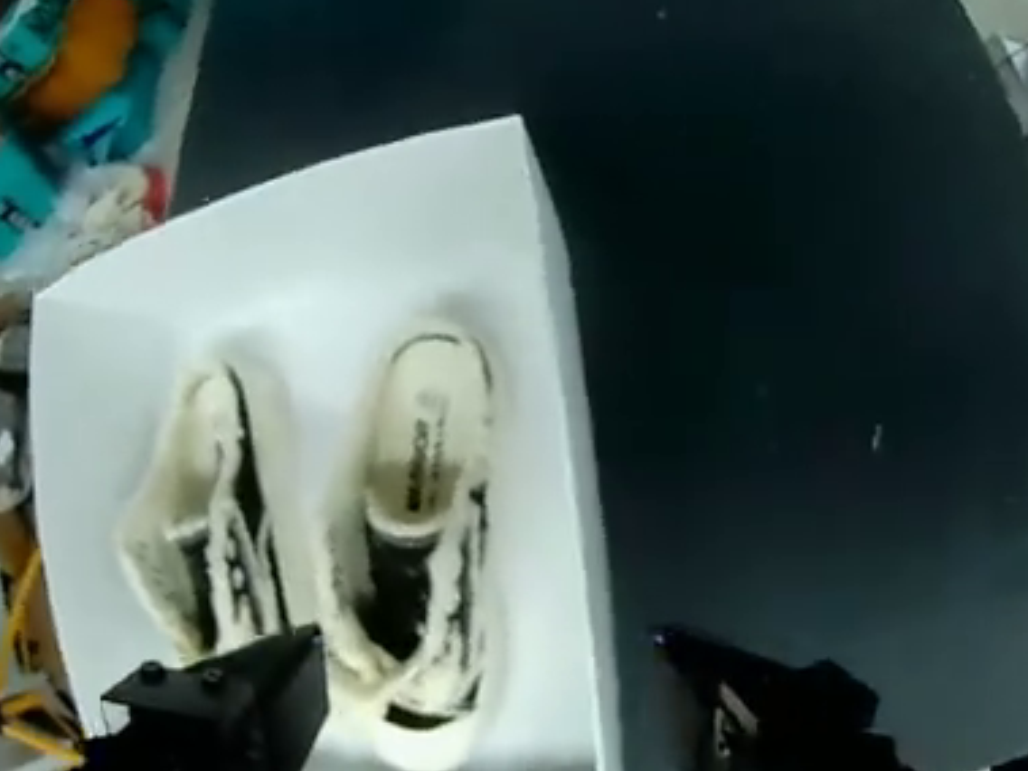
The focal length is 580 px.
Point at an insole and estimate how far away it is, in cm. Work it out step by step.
Position in the image: (429, 411)
Edges: (371, 429), (488, 439)
Size in pixels = √((488 - 371)² + (439 - 429)²) = 117 px
Actual size ≈ 6.7 cm
Depth = focal length · actual size / size in pixels = 580 · 6.7 / 117 = 33.2 cm
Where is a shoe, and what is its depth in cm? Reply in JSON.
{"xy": [405, 614], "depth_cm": 27.9}
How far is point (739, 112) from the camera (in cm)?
30.0
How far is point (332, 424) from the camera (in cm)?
35.4
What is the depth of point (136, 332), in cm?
34.1
